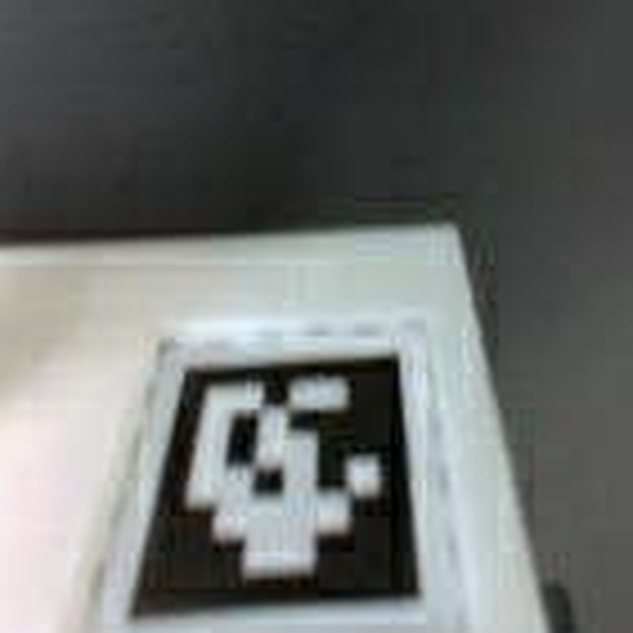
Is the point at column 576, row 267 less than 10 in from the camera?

yes

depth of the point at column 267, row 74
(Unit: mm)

118 mm

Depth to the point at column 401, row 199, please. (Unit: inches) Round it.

5 in

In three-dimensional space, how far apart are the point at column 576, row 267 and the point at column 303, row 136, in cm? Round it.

5 cm

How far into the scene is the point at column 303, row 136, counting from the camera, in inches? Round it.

5 in

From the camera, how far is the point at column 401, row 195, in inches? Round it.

5 in

